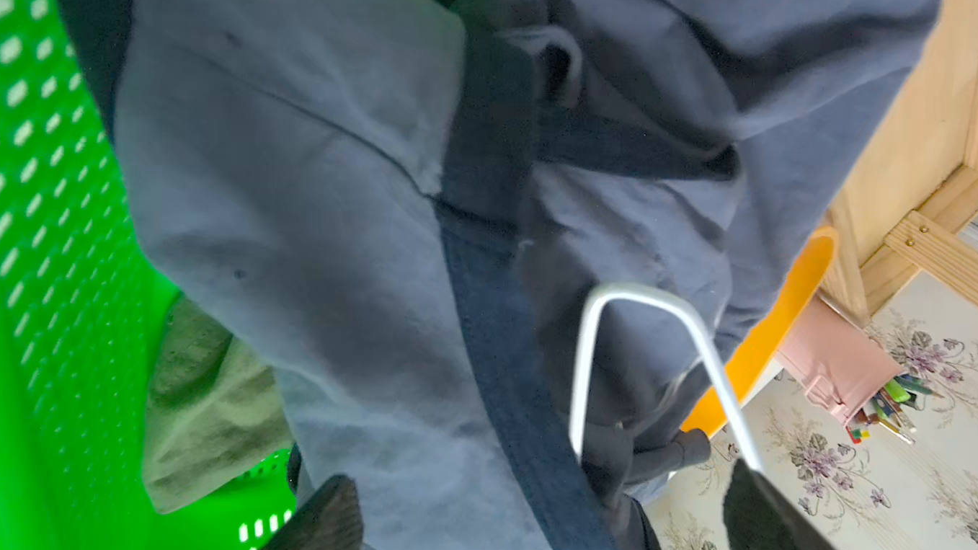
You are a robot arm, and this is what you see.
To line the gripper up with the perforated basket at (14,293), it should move 10 cm left and 4 cm up.
